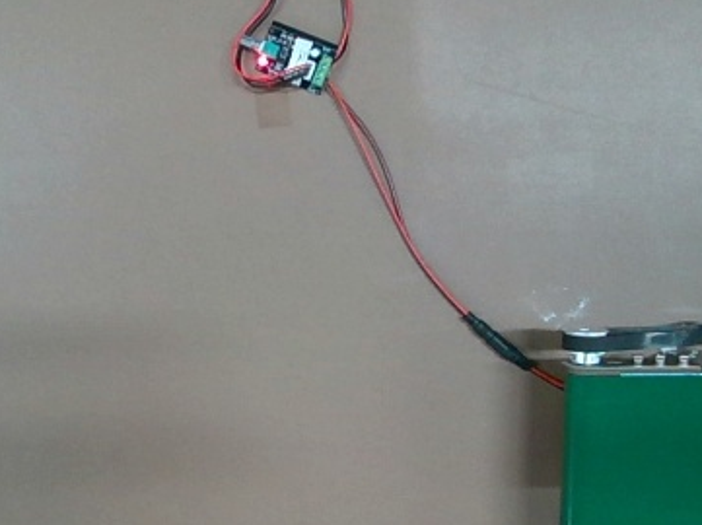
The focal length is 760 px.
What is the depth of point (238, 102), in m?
0.530
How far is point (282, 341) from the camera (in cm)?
55.0
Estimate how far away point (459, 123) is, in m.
0.525
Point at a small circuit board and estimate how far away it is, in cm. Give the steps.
Position in the image: (288, 51)
Edge pixels: (259, 43), (330, 71)
Apparent size = √((330 − 259)² + (71 − 43)²) = 76 px
Real size ≈ 5.2 cm
Distance = focal length × real size ÷ apparent size = 760 × 5.2 ÷ 76 = 52.0 cm
